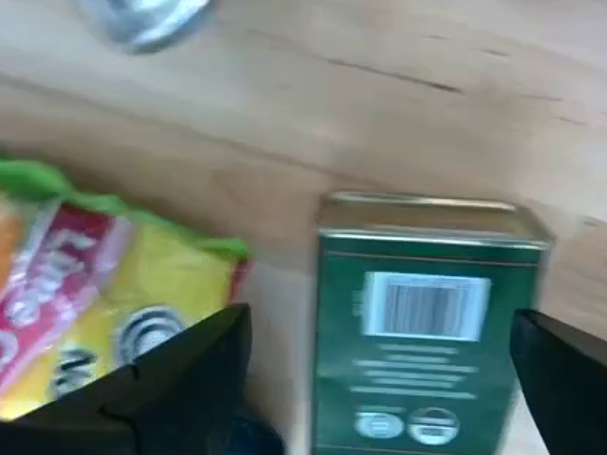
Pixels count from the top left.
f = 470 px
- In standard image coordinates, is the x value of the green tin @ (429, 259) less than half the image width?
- No.
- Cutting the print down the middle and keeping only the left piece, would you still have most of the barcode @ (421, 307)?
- No.
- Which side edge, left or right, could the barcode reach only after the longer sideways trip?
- Left.
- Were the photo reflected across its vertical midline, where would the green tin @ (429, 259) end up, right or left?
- Left.
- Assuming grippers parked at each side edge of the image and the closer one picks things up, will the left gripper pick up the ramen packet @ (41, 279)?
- Yes.
